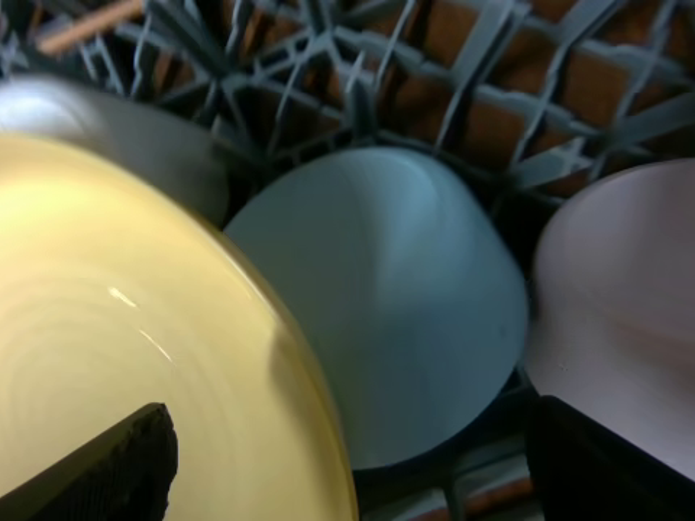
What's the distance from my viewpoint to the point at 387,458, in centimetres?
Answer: 14.9 centimetres.
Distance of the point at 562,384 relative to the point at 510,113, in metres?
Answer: 0.131 metres.
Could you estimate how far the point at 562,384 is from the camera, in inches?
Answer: 6.1 inches.
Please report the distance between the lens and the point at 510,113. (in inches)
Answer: 8.8 inches.
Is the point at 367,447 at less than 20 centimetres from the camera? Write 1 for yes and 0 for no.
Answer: 1
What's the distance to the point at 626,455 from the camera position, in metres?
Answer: 0.068 metres.
